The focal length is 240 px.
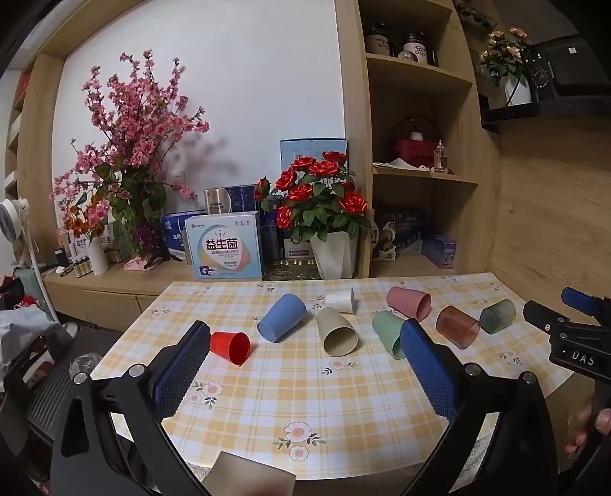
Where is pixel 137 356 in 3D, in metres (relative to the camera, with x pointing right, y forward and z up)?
(-0.372, 0.391, -0.231)

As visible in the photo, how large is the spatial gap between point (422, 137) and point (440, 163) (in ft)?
0.57

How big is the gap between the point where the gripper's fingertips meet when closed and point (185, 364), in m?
0.07

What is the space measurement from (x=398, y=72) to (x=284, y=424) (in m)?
0.98

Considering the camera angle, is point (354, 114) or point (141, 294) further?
point (141, 294)

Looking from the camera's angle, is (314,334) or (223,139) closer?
(314,334)

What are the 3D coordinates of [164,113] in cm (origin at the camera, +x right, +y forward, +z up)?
(-62.0, 77.3, 62.2)

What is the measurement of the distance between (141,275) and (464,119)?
1.48 metres

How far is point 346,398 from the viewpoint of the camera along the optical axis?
331 mm

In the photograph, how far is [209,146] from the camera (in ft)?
3.10

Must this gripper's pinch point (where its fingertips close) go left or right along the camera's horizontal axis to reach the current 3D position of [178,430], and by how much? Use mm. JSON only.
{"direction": "left", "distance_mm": 196}

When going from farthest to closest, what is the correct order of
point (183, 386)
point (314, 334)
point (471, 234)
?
point (471, 234)
point (314, 334)
point (183, 386)

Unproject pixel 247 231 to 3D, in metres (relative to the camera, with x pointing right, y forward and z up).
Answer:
(-0.192, 0.783, 0.077)

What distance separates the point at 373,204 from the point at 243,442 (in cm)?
97.9

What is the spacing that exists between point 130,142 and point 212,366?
0.95 meters

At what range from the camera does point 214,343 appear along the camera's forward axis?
407 millimetres

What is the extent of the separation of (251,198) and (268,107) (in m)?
0.43

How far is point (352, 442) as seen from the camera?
25.0 centimetres

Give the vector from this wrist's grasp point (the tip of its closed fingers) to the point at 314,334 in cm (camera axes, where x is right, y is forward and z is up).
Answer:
(2.4, 36.8, -14.5)

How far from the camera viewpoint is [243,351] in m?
0.43

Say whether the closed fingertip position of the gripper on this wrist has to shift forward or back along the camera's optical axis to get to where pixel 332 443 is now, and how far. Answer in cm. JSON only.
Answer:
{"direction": "forward", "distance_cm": 11.9}

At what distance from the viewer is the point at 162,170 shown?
0.98 metres

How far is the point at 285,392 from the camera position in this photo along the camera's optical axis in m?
0.35

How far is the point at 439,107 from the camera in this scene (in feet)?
2.44

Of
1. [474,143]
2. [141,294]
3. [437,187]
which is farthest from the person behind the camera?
[437,187]

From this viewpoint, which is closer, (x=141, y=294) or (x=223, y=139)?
(x=141, y=294)

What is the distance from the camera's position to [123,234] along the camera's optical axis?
0.91m
